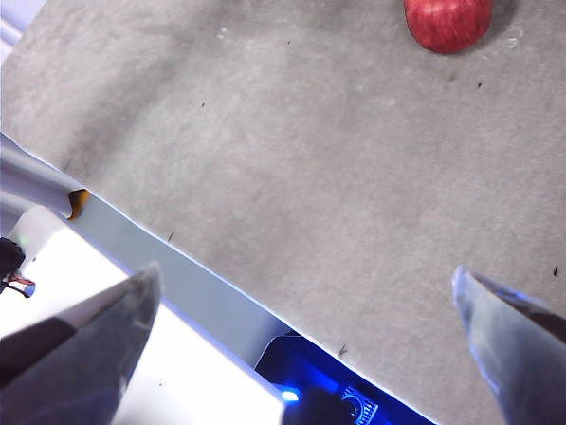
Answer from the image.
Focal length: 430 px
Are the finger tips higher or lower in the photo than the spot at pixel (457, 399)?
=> higher
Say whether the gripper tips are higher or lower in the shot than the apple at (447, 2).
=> lower
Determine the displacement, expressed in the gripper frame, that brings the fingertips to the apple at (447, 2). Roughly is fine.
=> right by 11 cm, up by 9 cm and forward by 25 cm
